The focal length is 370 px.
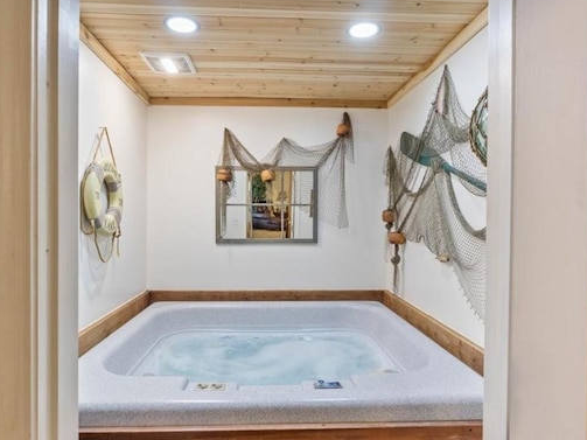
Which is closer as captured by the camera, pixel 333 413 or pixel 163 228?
pixel 333 413

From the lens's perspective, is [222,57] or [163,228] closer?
[222,57]

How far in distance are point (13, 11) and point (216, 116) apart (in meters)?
2.66

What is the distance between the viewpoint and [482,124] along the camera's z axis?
65.0 inches

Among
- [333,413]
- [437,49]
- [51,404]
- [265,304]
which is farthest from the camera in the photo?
[265,304]

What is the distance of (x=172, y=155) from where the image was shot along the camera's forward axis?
306cm

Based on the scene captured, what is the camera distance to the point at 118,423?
131 centimetres

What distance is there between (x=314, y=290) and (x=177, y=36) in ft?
6.86

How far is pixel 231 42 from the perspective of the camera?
2.05 m

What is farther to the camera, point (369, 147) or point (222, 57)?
point (369, 147)

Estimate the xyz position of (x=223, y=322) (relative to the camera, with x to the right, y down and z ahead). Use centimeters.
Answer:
(-56, 82, 289)

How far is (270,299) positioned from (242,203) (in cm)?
84

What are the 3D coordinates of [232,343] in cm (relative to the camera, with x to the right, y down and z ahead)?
(-46, 93, 272)

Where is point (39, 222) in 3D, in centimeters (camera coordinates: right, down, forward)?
(-36, 0, 50)

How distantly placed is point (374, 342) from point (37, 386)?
8.20 feet

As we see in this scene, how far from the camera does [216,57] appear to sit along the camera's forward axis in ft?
7.40

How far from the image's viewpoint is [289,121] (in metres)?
3.11

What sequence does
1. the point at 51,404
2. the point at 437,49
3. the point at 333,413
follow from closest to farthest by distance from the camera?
1. the point at 51,404
2. the point at 333,413
3. the point at 437,49

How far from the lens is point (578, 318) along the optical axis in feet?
1.66

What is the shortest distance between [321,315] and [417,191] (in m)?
1.23

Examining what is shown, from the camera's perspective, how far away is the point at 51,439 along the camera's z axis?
516 millimetres

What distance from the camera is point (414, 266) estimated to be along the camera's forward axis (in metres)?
2.56

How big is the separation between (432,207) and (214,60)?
1.61 meters
